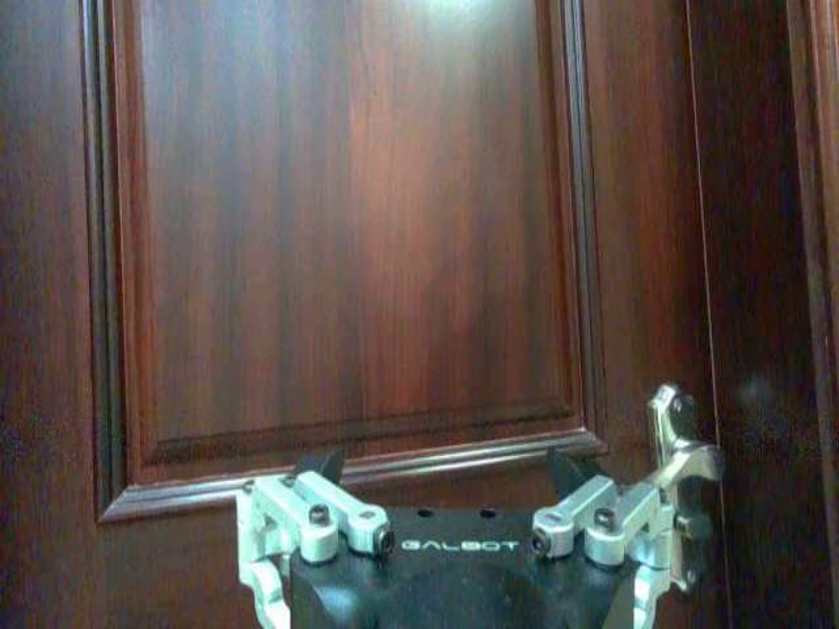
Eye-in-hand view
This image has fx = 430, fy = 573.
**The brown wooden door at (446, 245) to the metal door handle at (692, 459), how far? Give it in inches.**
About 9.9 inches.

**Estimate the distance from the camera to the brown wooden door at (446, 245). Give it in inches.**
About 15.2 inches.

